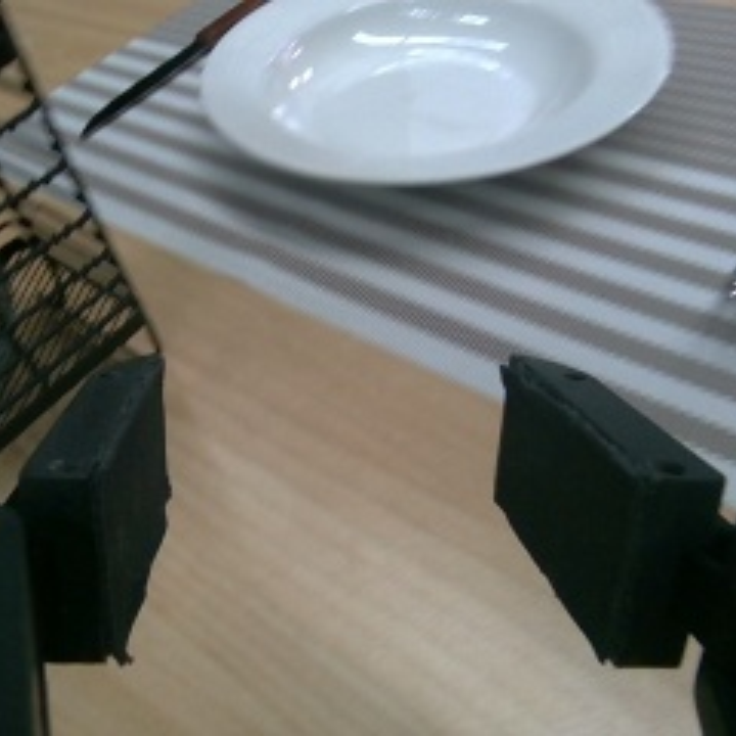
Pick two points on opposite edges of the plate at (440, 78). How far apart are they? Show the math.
Physical span ≈ 19.2 cm
Edge pixels: (200, 93), (654, 93)
Apparent span = 654 − 200 = 454 px
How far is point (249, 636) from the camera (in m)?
0.184
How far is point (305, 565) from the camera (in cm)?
19.4
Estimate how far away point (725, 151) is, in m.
0.278
